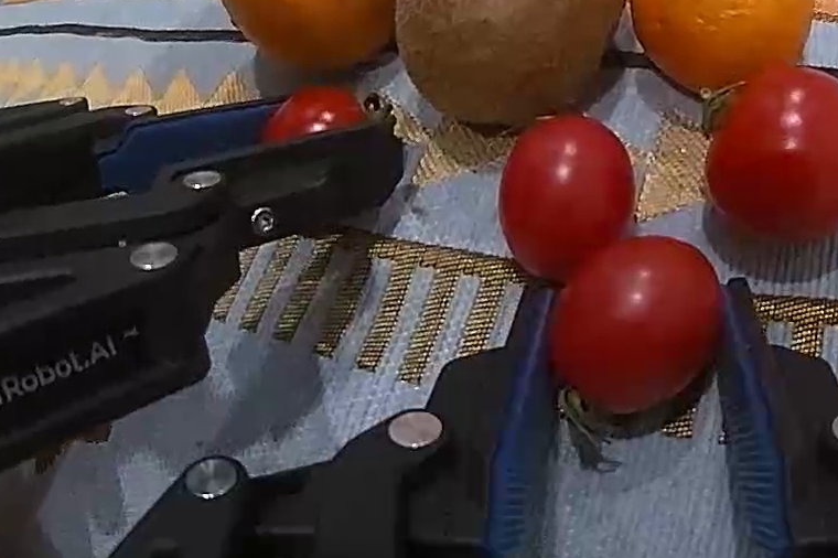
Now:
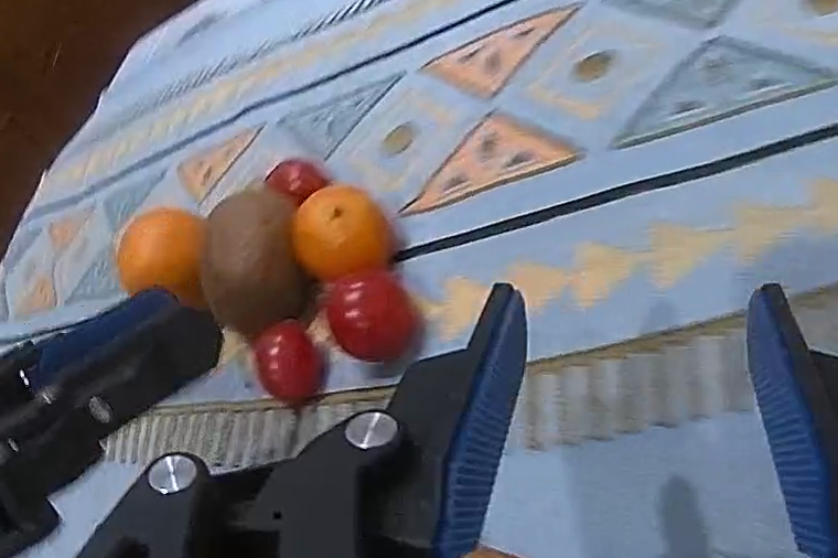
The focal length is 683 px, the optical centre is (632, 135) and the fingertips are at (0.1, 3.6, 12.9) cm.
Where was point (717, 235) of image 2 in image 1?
out of view
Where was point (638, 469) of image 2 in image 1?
out of view
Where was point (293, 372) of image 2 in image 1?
[599, 220]
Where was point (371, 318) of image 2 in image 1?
[817, 153]
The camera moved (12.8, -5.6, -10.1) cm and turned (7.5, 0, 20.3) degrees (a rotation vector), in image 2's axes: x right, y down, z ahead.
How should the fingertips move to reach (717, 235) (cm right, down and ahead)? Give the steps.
In image 1: out of view, so can't triangulate
Depth by eye ≈ 21.9 cm
Right of the camera = (x - centre x) · depth / focal length = (717 - 632) · 21.9 / 683 = 2.7 cm
Down from the camera = (y - centre y) · depth / focal length = (235 - 135) · 21.9 / 683 = 3.2 cm
Offset = (right, down, depth) - fingertips = (2.7, 3.2, 21.9) - (0.1, 3.6, 12.9) = (2.6, -0.4, 9.0) cm
Between the fingers? no
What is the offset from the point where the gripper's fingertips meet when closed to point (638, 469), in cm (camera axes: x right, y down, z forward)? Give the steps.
In image 1: out of view, so can't triangulate
Depth by eye ≈ 17.7 cm
Right of the camera ≈ 0.2 cm
Down from the camera ≈ 9.5 cm
Offset = (right, down, depth) - fingertips = (0.2, 9.5, 17.7) - (0.1, 3.6, 12.9) = (0.1, 5.9, 4.8) cm
Between the fingers? no
